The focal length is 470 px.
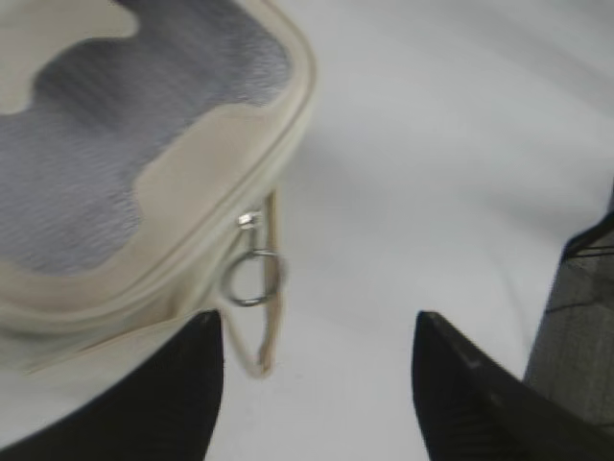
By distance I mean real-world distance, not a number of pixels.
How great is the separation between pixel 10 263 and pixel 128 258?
32mm

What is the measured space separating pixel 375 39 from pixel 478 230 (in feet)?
0.66

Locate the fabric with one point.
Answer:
(143,317)

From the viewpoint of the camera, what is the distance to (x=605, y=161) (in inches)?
16.56

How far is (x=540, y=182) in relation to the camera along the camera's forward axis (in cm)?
39.3

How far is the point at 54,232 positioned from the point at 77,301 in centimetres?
2.4

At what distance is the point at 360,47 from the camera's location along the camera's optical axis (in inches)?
16.81

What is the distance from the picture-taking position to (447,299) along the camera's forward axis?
32.2cm

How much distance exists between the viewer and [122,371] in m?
0.26

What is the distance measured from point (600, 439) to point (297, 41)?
181 mm

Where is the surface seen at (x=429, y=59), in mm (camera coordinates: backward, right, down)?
(-439, 113, -144)

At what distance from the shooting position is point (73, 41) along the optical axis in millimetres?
184

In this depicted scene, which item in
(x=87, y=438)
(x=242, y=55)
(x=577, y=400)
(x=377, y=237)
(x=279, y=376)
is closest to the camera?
(x=87, y=438)

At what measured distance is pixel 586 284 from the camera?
118.1 cm

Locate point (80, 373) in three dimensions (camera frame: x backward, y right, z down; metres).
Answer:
(-0.255, -0.121, 0.084)

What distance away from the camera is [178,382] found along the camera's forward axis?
0.09 meters

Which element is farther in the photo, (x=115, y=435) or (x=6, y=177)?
(x=6, y=177)

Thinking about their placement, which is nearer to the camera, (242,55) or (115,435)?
(115,435)
